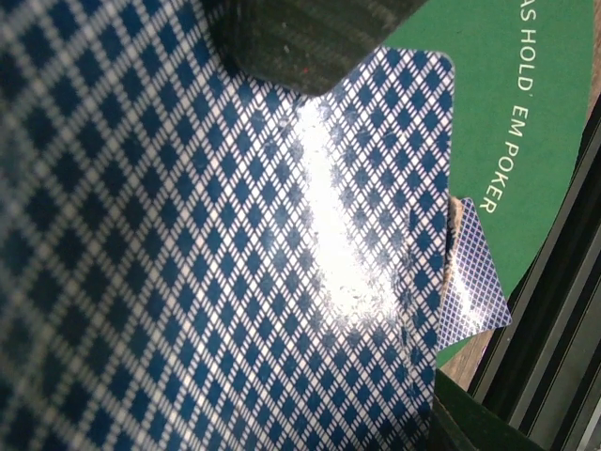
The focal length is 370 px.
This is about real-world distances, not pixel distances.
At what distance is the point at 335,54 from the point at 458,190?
20.6 centimetres

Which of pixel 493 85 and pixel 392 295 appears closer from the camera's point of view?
pixel 392 295

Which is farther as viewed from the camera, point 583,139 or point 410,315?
point 583,139

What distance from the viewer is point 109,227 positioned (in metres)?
0.034

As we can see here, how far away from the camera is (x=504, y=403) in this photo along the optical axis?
9.67 inches

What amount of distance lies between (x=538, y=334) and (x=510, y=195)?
9.8 centimetres

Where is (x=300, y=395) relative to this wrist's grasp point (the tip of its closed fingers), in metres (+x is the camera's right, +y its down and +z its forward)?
(-0.001, -0.013, -0.048)

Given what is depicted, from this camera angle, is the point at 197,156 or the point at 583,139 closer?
the point at 197,156

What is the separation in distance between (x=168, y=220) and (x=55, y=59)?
0.017 m

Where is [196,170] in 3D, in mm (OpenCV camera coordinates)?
(-12, -6, 40)

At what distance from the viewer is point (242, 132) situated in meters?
0.043

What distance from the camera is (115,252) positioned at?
0.113 ft

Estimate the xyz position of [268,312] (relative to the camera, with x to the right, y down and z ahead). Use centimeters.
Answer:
(-0.4, 1.0, 4.5)

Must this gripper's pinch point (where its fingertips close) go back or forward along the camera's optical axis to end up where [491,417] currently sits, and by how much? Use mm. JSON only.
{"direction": "back", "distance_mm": 39}

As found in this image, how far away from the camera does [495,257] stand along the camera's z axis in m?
0.234

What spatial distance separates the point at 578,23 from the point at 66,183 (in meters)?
0.312

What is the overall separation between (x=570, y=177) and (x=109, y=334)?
11.32 inches

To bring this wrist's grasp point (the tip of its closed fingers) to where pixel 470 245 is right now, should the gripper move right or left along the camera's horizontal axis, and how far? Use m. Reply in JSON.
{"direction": "right", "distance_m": 0.102}

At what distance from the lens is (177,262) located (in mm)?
38

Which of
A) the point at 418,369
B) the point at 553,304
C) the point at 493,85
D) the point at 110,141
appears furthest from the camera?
the point at 553,304

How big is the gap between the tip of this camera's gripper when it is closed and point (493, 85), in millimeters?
217

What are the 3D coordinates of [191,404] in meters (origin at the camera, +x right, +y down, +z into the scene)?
(-0.012, 0.019, 0.039)

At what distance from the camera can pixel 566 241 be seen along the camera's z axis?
0.252 meters

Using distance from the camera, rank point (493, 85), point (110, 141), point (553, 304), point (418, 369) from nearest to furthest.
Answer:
1. point (110, 141)
2. point (418, 369)
3. point (493, 85)
4. point (553, 304)

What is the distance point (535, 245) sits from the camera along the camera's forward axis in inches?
9.40

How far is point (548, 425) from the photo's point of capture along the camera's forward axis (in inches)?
9.79

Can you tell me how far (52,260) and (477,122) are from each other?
0.807 feet
